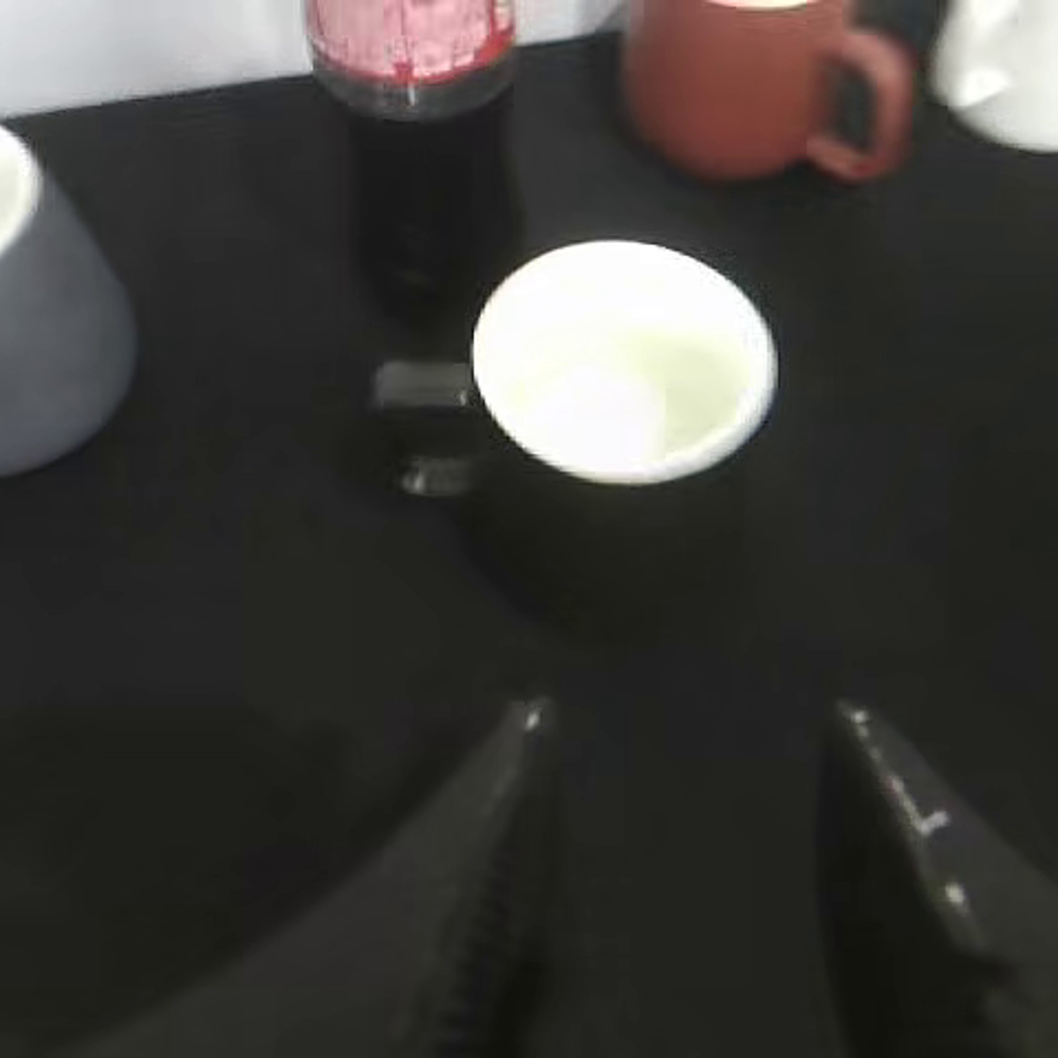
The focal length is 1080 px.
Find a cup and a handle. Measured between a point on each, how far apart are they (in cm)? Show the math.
Cup: at (732, 78), depth: about 39.7 cm
Handle: at (882, 65), depth: about 39.2 cm
Offset across the image: about 5.4 cm
Depth offset = 39.7 - 39.2 = 0.5 cm
Distance = sqrt(offset across the image^2 + depth offset^2) = sqrt(5.4^2 + 0.5^2) = 5.4 cm
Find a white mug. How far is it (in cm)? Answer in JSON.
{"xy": [1041, 76], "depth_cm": 44.9}
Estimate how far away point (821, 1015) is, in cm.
28.1
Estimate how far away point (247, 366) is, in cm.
37.2
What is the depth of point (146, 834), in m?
0.291
